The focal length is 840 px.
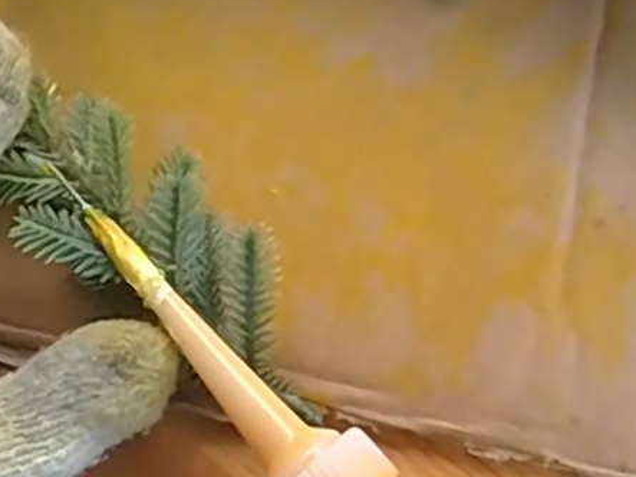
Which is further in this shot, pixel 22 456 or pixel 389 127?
pixel 389 127

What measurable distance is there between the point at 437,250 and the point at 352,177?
2.9 cm

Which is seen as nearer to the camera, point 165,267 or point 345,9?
point 165,267

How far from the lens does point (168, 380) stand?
20.1 cm

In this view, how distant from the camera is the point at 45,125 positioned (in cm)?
21.4

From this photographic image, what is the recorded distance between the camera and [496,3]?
0.235 m

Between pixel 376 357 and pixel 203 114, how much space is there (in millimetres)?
79

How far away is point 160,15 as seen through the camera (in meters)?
0.228

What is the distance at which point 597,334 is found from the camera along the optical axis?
8.59 inches

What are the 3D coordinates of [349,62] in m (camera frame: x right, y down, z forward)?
(0.009, -0.048, 0.230)

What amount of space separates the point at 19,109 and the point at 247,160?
59 mm

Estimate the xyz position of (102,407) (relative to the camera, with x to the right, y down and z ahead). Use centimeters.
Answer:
(-4.9, 3.9, 19.3)

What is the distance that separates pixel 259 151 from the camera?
224mm

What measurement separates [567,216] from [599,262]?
0.014 m

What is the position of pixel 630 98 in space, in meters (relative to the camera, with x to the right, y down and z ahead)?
(0.084, -0.038, 0.230)

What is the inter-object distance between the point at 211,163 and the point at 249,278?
3.7 cm

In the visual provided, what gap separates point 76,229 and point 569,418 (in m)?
0.131

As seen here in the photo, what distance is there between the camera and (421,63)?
23.0 cm

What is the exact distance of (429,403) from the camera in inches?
8.45

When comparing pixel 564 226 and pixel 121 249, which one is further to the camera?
pixel 564 226

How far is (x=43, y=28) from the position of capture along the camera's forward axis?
22.8 centimetres
